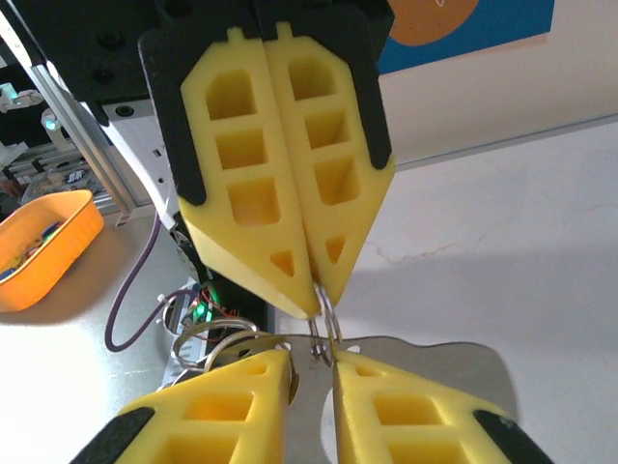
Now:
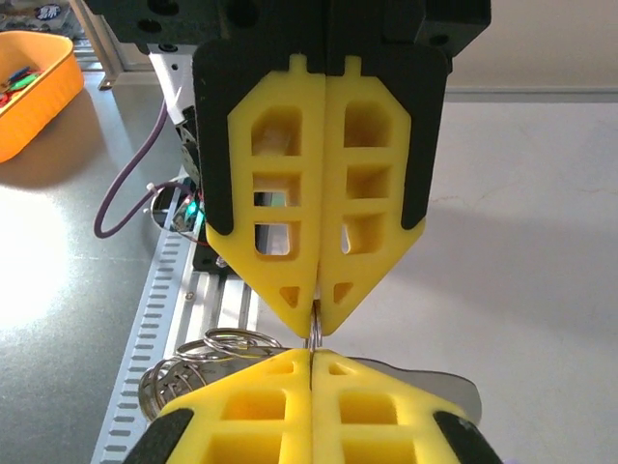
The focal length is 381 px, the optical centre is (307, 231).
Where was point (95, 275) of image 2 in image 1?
[112, 392]
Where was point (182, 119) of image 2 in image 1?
[173, 223]
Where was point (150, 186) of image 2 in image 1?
[160, 297]
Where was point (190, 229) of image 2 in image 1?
[201, 330]
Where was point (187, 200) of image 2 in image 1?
[195, 302]
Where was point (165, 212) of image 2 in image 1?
[177, 319]
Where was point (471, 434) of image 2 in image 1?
on the gripper
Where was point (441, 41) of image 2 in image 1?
moved
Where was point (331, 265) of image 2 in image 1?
moved
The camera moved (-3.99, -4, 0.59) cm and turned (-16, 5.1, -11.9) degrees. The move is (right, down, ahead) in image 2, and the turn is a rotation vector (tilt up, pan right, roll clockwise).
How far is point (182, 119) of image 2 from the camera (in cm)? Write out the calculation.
Match in image 1: (173, 223)
Lens distortion: small
Corrected for the turn = (173, 223) rotated by (16, -5.1, 11.9) degrees = (141, 77)
Shift in y = 77 - 119 = -42 px
Pixels from centre = 77 - 231 = -154 px
Depth = (focal length * move down - pixels from centre * move ahead) / shift = (381 * (-4) - (-154) * 0.59) / (-42) = (-1524 - (-90.86)) / (-42) = -1433.14 / (-42) = 34.1 cm
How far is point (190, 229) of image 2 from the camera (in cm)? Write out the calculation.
Match in image 1: (201, 330)
Lens distortion: small
Corrected for the turn = (201, 330) rotated by (16, -5.1, 11.9) degrees = (159, 196)
Shift in y = 196 - 229 = -33 px
Pixels from centre = 196 - 231 = -35 px
Depth = (focal length * move down - pixels from centre * move ahead) / shift = (381 * (-4) - (-35) * 0.59) / (-33) = (-1524 - (-20.65)) / (-33) = -1503.35 / (-33) = 45.6 cm
